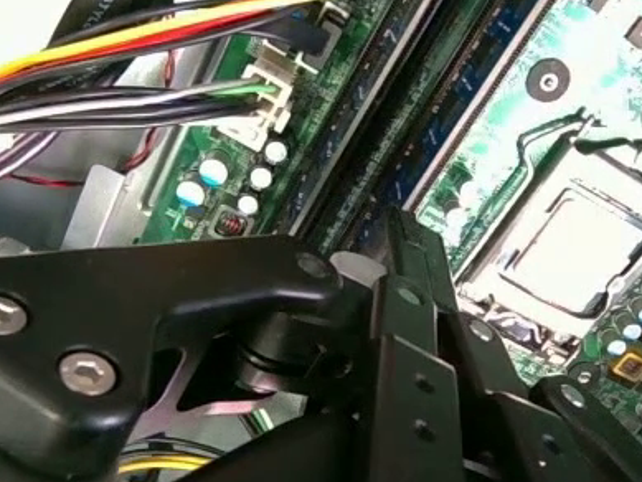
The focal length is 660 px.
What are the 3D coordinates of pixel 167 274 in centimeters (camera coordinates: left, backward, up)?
(2.2, -9.6, -0.5)

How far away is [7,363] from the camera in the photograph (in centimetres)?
6.9

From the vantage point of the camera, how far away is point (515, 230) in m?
0.19

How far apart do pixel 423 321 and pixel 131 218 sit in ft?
0.42

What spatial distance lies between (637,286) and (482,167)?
0.07 metres

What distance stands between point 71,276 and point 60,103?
0.06 metres

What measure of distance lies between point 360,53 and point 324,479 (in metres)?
0.13

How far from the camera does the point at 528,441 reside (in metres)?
0.09

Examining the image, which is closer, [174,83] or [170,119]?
[170,119]

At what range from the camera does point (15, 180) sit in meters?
0.21

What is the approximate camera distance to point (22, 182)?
211mm

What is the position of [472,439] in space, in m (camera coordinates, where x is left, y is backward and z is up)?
(-0.024, -0.099, -0.031)

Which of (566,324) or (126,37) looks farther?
(566,324)

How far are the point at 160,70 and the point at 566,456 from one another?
150 mm

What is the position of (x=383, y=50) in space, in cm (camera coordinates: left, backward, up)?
(-1.5, -16.3, 4.6)

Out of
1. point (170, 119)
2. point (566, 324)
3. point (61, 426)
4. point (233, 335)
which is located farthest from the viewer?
point (566, 324)

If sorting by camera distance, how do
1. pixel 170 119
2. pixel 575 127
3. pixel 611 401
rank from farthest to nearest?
pixel 611 401 → pixel 575 127 → pixel 170 119

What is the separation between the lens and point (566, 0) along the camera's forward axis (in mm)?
170

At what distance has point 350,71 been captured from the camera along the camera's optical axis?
178 millimetres

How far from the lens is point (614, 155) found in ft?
0.61

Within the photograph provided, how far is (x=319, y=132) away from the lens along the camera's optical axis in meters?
0.18

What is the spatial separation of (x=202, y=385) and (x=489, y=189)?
116 millimetres

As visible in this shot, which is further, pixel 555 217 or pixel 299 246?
pixel 555 217
